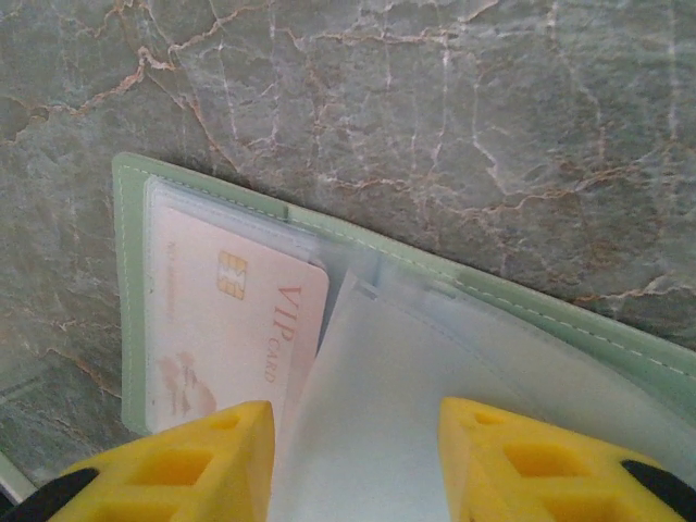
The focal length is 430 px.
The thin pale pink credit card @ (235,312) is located 41 millimetres from the end effector's fingertips.
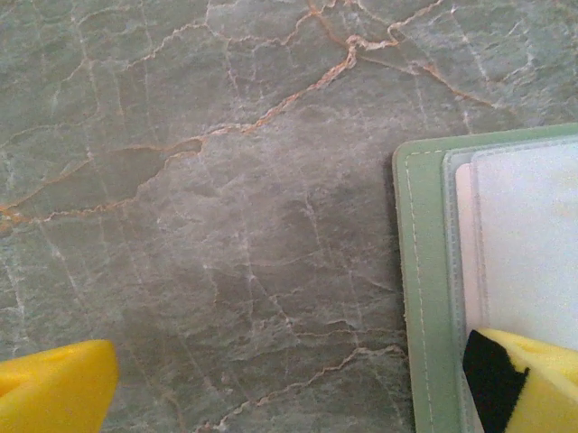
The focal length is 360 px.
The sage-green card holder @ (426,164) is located 65 millimetres from the end effector's fingertips.
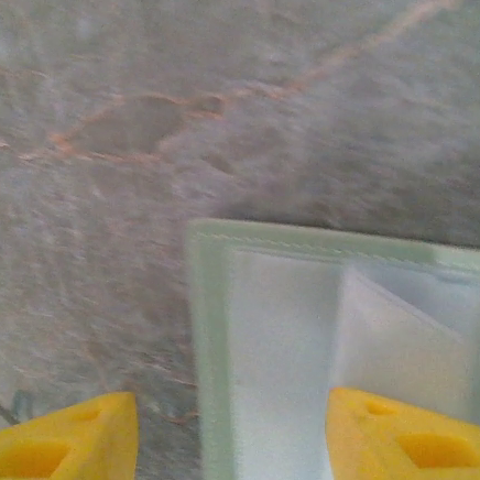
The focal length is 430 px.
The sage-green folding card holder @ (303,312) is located 29 millimetres from the end effector's fingertips.
